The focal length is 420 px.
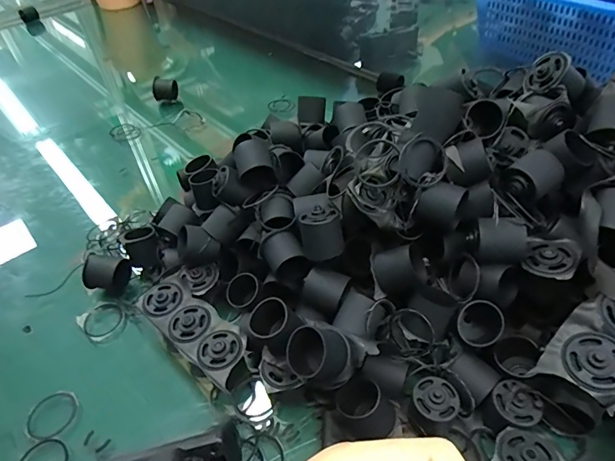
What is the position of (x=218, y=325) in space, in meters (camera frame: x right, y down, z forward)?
(-0.069, 0.074, 0.323)

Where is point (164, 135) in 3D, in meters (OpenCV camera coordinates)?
(-0.420, -0.281, 1.227)

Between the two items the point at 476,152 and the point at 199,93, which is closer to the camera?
the point at 476,152

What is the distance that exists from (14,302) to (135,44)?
871 mm

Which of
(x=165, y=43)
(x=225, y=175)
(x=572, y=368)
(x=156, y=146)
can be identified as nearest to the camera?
(x=572, y=368)

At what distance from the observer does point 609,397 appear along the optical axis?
0.722 ft

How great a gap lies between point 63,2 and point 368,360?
1.111m

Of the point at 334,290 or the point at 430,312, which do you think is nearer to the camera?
the point at 430,312

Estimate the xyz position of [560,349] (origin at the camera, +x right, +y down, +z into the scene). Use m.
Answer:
(0.145, 0.068, 0.239)

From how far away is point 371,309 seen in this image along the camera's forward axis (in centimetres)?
29.1

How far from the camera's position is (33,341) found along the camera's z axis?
36.2 centimetres

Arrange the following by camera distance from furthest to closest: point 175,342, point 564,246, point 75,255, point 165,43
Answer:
point 165,43
point 75,255
point 175,342
point 564,246

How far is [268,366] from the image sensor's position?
295 mm

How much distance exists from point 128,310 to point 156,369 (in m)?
0.067

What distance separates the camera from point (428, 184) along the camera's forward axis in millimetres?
287

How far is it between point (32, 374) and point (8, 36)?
2.282m

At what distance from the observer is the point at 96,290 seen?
1.276 ft

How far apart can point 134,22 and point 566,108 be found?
3.352ft

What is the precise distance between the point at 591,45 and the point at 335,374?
55.9 cm

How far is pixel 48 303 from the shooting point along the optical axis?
39.1cm

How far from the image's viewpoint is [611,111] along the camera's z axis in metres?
0.295

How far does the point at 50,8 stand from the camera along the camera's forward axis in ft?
3.144

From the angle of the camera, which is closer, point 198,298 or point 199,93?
point 198,298
